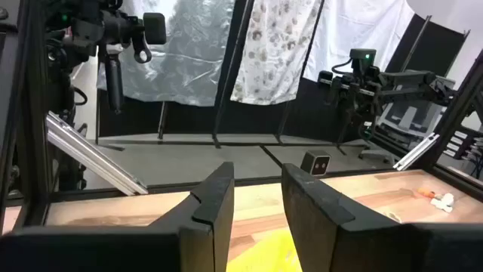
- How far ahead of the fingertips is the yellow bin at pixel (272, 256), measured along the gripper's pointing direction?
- 12.2 centimeters.
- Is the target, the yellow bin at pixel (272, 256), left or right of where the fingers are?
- Right.
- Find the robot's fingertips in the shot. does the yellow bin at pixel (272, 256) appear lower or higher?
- Lower.
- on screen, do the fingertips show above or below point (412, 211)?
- Above.
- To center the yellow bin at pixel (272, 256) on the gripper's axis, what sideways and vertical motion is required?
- Right: 2.9 centimeters / down: 18.0 centimeters.
